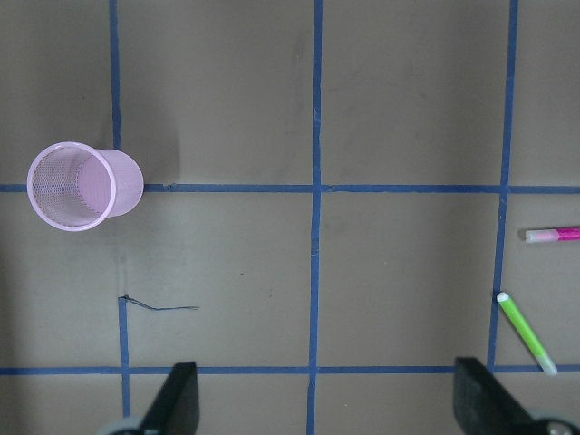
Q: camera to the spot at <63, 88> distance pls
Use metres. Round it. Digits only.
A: 0.51
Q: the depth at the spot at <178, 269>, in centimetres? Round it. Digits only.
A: 54
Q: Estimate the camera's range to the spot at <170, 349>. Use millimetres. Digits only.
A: 553
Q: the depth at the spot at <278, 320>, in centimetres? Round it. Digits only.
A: 55
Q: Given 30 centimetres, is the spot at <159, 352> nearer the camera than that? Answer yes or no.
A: no
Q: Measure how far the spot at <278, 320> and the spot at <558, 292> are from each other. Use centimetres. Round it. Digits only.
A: 37
